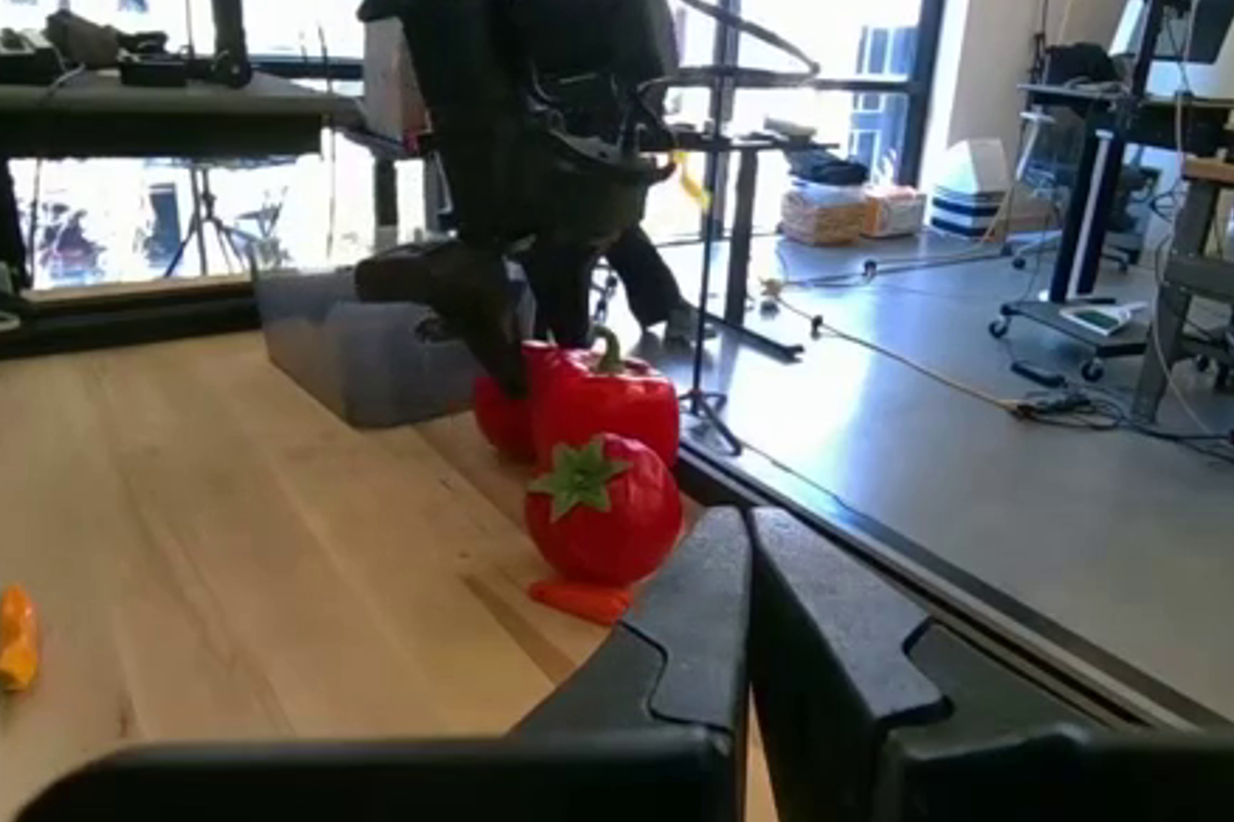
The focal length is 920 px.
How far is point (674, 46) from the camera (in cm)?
44.7
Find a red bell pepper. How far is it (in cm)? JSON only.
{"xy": [604, 392], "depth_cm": 44.7}
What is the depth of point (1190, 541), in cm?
225.5
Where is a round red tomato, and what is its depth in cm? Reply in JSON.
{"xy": [604, 502], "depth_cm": 38.6}
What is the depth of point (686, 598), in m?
0.078
